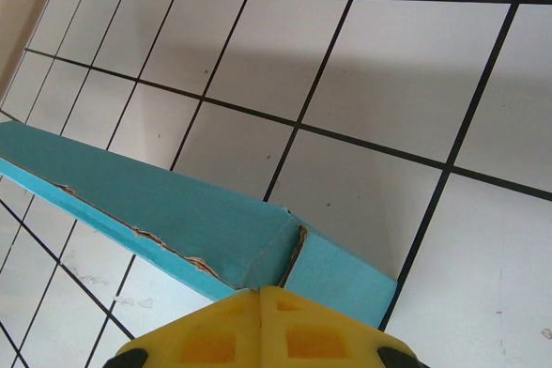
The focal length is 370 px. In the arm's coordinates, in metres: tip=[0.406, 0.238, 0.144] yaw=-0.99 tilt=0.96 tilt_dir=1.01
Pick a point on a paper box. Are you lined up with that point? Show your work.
Paper box: at (223, 241)
Going straight down, the gripper lands at: (368, 311)
Gap right in the image ≈ -0.015 m
Gap up in the image ≈ 0.019 m
Image right, in the arm's axes = (cos(yaw), sin(yaw)) = (cos(-0.99), sin(-0.99)) = (0.549, -0.836)
Image up, in the arm's axes = (-sin(yaw), cos(yaw)) = (0.836, 0.549)
Move = gap right · image right + gap up · image up = -0.015 · (0.549, -0.836) + 0.019 · (0.836, 0.549) = (0.008, 0.023) m
New position = tip + move = (0.406, 0.238) + (0.008, 0.023) = (0.414, 0.261) m
Length of the move = √(0.008² + 0.023²) = 0.024 m
Lined up (within 0.02 m)? 0.024 ≥ 0.02, so no
